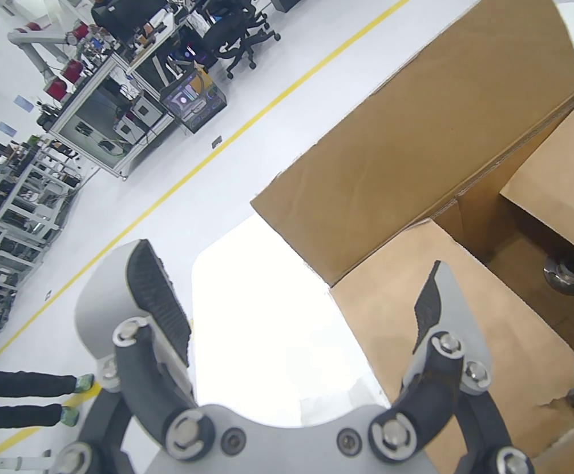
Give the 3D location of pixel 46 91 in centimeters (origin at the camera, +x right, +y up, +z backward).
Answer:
(-265.3, 161.1, -293.0)

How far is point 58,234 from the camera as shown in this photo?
4011 millimetres

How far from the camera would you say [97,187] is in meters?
3.926

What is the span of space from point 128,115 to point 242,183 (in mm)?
2047

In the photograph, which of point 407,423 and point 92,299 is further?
point 92,299

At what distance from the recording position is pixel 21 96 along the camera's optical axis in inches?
177.24

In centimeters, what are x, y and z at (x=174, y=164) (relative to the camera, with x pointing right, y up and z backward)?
(-112.9, 72.3, -276.8)

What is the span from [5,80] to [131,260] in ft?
22.229

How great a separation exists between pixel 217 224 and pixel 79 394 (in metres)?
1.443

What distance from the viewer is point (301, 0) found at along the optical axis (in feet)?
10.013

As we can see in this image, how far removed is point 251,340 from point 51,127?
3791 millimetres

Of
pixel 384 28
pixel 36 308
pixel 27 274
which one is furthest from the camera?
pixel 27 274

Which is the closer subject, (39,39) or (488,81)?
(488,81)

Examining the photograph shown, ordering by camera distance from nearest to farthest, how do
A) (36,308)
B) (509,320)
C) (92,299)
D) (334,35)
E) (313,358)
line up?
(92,299), (509,320), (313,358), (334,35), (36,308)

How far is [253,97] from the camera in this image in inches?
99.21

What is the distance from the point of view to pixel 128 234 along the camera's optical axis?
258.0 centimetres

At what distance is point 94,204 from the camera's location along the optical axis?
3.659 metres

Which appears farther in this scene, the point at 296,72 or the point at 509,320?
the point at 296,72

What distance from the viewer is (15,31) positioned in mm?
2541

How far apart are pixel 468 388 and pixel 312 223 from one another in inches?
7.59

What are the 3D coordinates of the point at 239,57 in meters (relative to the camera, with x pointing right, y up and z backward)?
(-0.507, 1.929, -2.965)

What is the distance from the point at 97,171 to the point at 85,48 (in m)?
1.882

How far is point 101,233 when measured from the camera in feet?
9.832
